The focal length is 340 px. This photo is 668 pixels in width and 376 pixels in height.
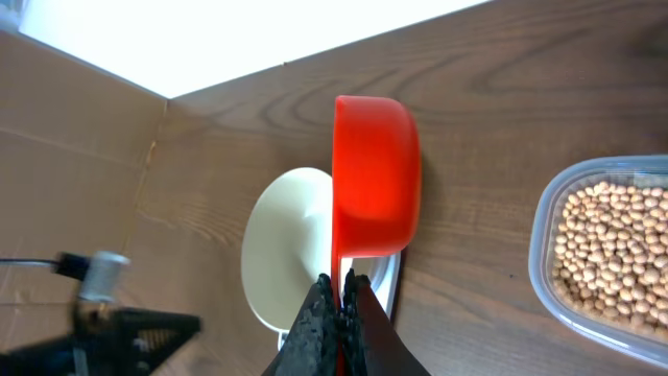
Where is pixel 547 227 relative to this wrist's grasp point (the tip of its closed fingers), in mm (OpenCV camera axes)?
(152, -6, 141)

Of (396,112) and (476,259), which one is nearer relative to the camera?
(396,112)

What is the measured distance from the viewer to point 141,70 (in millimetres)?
829

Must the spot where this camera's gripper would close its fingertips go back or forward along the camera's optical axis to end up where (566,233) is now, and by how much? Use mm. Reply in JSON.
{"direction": "forward", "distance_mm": 146}

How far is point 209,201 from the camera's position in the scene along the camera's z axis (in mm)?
692

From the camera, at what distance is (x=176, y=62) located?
2.437ft

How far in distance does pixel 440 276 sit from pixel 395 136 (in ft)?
0.94

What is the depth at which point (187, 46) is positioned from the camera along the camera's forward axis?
0.66 meters

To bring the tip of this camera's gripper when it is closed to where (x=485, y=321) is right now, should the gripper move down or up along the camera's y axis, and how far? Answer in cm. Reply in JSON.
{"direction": "down", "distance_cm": 8.8}

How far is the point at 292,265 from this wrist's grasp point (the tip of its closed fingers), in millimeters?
334

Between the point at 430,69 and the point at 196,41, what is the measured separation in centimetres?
44.9

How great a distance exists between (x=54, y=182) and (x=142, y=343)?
2.412 feet

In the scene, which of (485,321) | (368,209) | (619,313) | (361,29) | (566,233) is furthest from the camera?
(361,29)

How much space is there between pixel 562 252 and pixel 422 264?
144 mm

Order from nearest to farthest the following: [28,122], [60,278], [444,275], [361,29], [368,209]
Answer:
[368,209] < [444,275] < [361,29] < [28,122] < [60,278]

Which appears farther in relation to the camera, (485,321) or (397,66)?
(397,66)

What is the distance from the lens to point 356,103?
0.337ft

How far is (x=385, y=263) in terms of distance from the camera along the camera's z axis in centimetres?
35.7

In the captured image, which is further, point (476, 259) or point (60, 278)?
point (60, 278)

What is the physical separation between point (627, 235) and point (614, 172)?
0.136ft

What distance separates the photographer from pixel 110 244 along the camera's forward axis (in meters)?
0.92

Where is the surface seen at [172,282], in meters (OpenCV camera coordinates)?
(-0.332, 0.203, 0.708)

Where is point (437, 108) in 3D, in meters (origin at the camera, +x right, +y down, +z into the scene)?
(0.125, -0.091, 0.396)

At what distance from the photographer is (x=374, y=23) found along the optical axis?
0.47 metres

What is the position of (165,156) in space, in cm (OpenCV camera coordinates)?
(-44.5, -8.0, 90.7)

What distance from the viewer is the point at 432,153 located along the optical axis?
1.269 ft

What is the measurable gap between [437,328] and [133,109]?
95.2 cm
